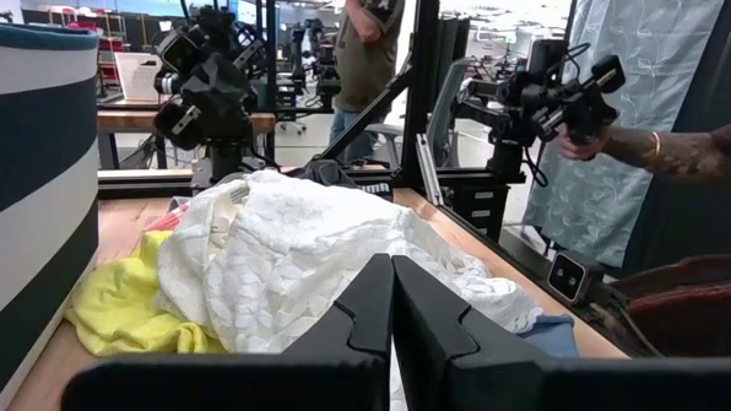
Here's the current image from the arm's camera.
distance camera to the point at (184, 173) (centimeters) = 80.9
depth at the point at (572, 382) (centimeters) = 3.4
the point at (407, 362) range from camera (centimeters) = 8.6
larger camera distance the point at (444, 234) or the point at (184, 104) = point at (444, 234)
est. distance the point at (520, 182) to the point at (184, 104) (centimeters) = 82.1
